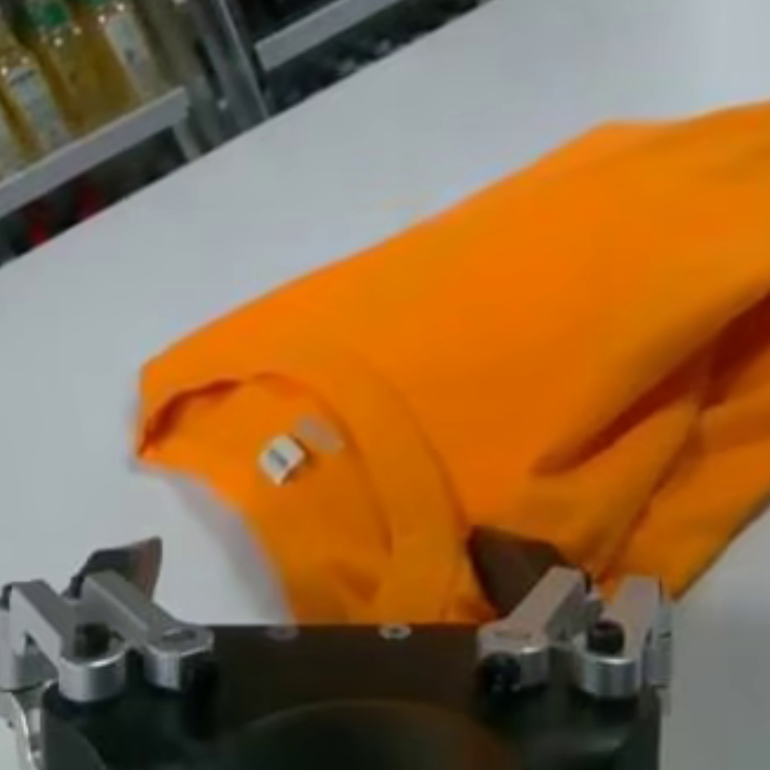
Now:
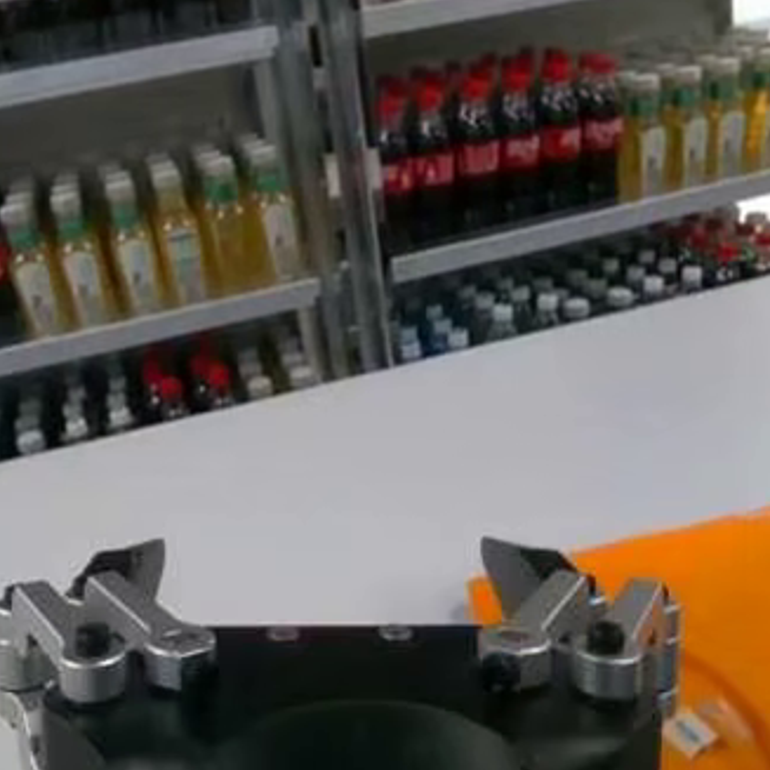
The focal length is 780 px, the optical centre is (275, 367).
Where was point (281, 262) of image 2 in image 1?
[139, 78]
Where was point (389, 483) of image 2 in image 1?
[293, 232]
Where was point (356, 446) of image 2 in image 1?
[251, 209]
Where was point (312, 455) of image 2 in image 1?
[206, 232]
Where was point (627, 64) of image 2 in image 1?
out of view
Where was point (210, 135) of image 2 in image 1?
out of view
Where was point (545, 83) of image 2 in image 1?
out of view
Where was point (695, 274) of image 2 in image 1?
out of view
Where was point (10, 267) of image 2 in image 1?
out of view
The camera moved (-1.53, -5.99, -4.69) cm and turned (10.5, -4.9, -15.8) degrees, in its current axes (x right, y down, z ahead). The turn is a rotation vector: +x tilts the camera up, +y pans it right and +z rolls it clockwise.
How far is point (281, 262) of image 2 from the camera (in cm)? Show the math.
Match in image 1: (139, 78)
Lens distortion: small
Without the rotation = (139, 78) rotated by (-10.5, 4.9, 15.8) degrees = (271, 216)
Shift in y = 216 - 262 = -46 px
Pixels from centre = 216 - 367 = -151 px
Depth = (focal length * move down - pixels from centre * move ahead) / shift = (780 * (-5.99) - (-151) * (-4.69)) / (-46) = (-4672.2 - 708.19) / (-46) = -5380.39 / (-46) = 117.0 cm
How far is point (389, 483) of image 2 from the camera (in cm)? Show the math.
Match in image 1: (293, 232)
Lens distortion: small
Without the rotation = (293, 232) rotated by (-10.5, 4.9, 15.8) degrees = (375, 393)
Shift in y = 393 - 483 = -90 px
Pixels from centre = 393 - 367 = 26 px
Depth = (focal length * move down - pixels from centre * move ahead) / shift = (780 * (-5.99) - 26 * (-4.69)) / (-90) = (-4672.2 - (-121.94)) / (-90) = -4550.26 / (-90) = 50.6 cm
